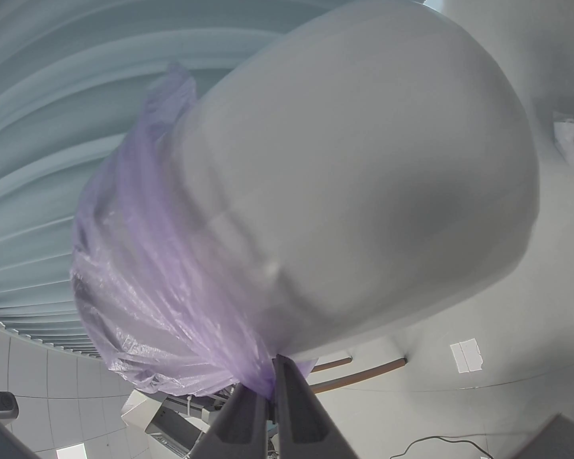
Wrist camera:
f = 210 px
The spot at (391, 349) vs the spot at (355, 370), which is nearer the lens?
The spot at (391, 349).
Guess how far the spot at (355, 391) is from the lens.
Somewhere near 78.9 centimetres.
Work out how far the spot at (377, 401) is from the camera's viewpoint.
Around 64.1 centimetres.
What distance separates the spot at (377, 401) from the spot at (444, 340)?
~48.5 centimetres
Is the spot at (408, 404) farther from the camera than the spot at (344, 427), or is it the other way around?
The spot at (344, 427) is more distant.
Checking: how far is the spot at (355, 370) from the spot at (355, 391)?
Around 11.8 centimetres, point to point.
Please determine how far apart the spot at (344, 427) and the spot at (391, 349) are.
I get 74.4 centimetres.
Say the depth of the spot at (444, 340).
About 41.0 centimetres.
